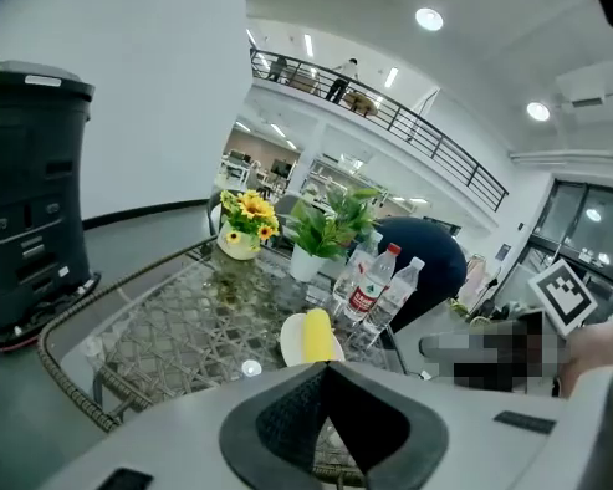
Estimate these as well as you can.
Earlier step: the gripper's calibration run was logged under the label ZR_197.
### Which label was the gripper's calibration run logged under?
ZR_197

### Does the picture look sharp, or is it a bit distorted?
Somewhat soft, with wide-angle distortion

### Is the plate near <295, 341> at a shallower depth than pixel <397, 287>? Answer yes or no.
Yes

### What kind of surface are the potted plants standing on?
A glass-topped table with a woven rim

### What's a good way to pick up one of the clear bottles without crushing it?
Grip it gently around the middle and keep it upright, since thin plastic squeezes easily.

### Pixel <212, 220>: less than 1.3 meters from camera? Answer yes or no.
Yes

